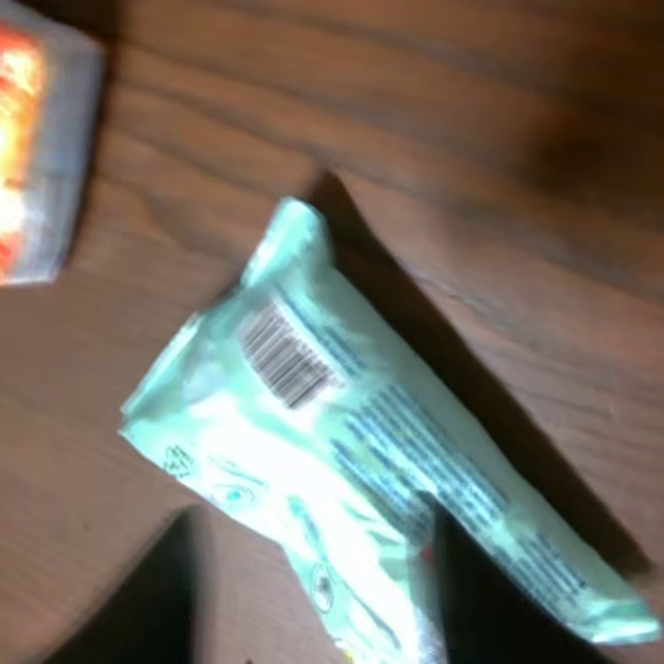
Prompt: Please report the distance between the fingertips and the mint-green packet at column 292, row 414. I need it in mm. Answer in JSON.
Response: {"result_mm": 45}

